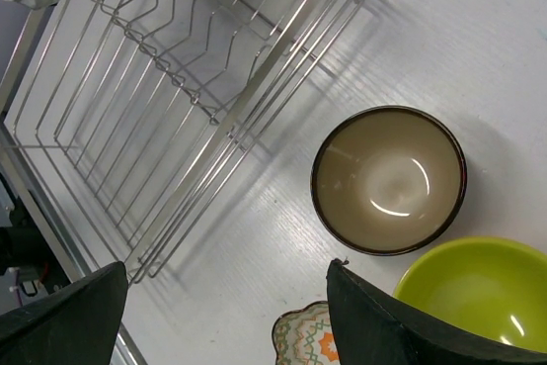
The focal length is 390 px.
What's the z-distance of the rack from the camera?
49.4cm
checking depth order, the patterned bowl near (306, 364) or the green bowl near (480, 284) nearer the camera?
The green bowl
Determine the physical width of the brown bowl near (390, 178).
11.0cm
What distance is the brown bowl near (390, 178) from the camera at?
33.3cm
